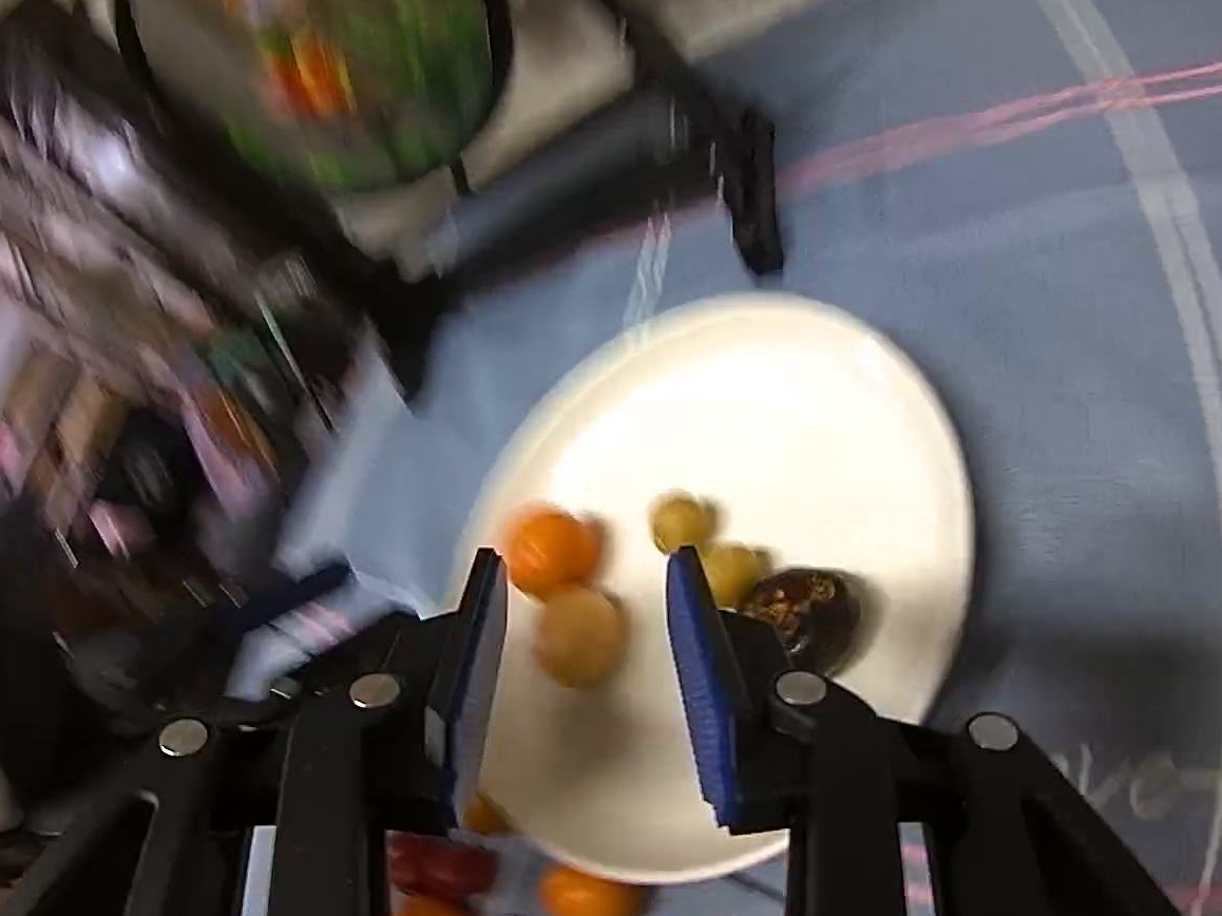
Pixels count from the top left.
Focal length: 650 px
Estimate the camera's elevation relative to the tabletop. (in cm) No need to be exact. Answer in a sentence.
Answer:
The camera is at 23 centimetres.
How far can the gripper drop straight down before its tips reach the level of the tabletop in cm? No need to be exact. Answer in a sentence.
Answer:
I'd estimate 14 centimetres.
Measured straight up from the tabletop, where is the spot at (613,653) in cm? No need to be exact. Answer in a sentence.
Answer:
It's 2 centimetres up.
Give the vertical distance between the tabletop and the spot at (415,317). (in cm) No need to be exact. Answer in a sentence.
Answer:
Its height is 4 centimetres.
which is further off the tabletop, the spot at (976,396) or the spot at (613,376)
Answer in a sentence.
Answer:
The spot at (613,376) is higher.
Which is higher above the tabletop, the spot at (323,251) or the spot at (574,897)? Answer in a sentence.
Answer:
The spot at (323,251) is higher.
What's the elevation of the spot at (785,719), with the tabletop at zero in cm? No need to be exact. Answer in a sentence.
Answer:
Its height is 16 centimetres.
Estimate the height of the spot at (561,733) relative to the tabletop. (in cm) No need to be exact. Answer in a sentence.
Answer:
It's 2 centimetres up.
